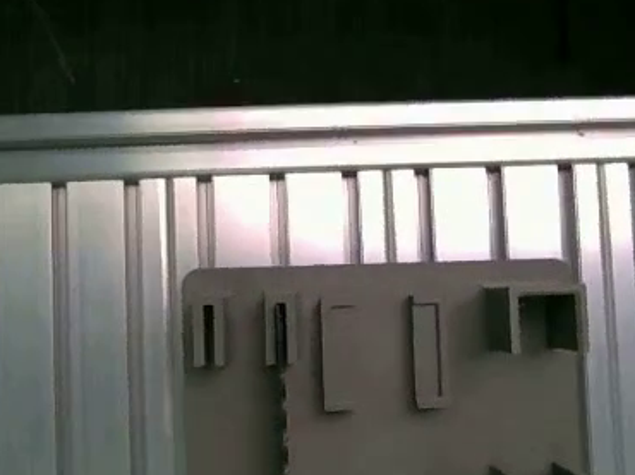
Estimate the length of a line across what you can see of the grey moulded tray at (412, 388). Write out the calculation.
Actual size ≈ 21.2 cm
Edges: (185, 447), (585, 437)
Size in pixels = √((585 − 185)² + (447 − 437)²) = 400 px
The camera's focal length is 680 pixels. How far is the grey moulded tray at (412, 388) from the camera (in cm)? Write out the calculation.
Depth = focal length × actual size ÷ size in pixels = 680 × 21.2 ÷ 400 = 36.0 cm
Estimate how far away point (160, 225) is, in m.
0.37
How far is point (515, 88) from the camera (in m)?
1.21
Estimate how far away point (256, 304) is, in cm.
35.9
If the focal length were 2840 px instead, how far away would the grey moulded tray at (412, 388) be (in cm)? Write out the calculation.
Depth = focal length × actual size ÷ size in pixels = 2840 × 21.2 ÷ 400 = 150.5 cm
